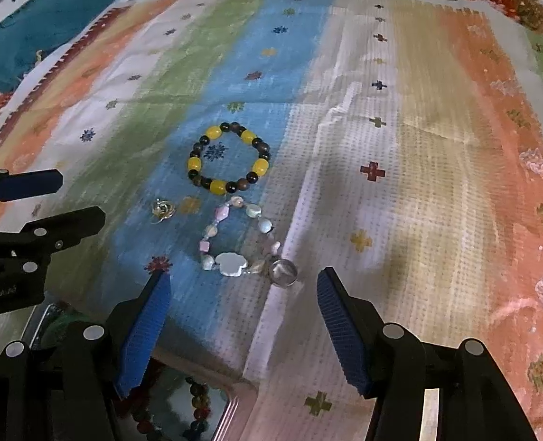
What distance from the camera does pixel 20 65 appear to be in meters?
0.427

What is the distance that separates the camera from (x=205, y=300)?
19.9 centimetres

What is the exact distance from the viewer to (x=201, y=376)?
0.556 feet

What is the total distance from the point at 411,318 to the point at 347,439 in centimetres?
8.8

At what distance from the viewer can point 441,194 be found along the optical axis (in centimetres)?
20.5

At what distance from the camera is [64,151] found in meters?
0.296

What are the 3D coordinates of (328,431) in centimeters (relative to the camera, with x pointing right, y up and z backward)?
(3.7, -12.8, -14.1)

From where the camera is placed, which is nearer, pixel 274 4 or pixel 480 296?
pixel 480 296

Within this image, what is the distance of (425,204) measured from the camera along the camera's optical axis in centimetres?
20.4

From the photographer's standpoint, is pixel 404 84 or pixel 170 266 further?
pixel 404 84

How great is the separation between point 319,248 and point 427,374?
0.139 metres

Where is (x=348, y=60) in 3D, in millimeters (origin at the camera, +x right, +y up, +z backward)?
(94, 184, -297)

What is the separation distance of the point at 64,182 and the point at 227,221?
0.680 feet

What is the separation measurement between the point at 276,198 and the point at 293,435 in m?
0.172

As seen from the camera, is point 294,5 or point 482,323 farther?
point 294,5

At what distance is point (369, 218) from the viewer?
207mm

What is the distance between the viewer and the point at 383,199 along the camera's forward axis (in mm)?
211
